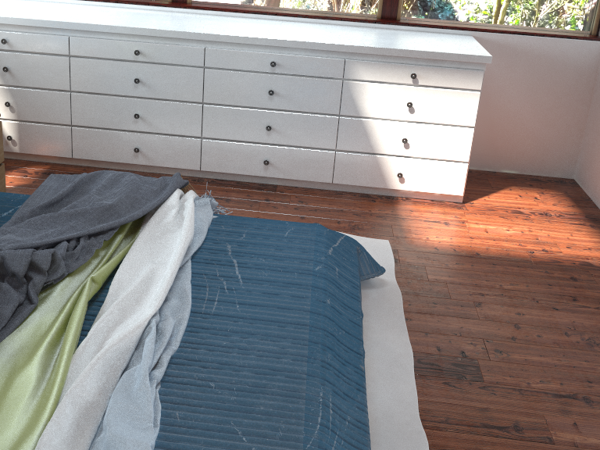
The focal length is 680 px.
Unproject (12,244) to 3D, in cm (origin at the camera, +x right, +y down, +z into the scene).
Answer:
(-97, 7, 227)

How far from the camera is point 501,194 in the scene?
4215mm

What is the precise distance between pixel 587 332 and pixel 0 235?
7.69ft

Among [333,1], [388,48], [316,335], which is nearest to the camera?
[316,335]

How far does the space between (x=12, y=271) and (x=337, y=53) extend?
2.18 metres

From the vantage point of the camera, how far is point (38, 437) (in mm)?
1665

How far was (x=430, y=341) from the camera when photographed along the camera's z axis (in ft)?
9.25

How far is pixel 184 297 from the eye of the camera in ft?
7.71

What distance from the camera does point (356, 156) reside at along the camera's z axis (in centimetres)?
391

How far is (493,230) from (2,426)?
2.74m

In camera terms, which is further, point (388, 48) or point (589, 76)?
point (589, 76)

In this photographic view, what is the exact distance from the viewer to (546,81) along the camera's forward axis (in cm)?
426

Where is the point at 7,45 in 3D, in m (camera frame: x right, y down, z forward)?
(-1.67, -1.01, 3.70)

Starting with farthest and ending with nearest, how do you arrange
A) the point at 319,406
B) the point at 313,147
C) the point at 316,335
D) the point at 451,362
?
the point at 313,147, the point at 451,362, the point at 316,335, the point at 319,406

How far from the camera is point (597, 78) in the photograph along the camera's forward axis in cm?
423

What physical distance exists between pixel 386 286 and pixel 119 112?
6.03ft

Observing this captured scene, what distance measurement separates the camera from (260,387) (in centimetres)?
203

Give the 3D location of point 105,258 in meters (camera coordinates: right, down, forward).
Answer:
(-0.69, 0.12, 2.44)

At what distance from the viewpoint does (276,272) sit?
8.49 feet

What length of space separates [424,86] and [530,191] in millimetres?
1067

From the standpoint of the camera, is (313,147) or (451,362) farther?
(313,147)

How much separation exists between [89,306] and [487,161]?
9.92ft

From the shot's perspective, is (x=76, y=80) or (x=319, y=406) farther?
(x=76, y=80)
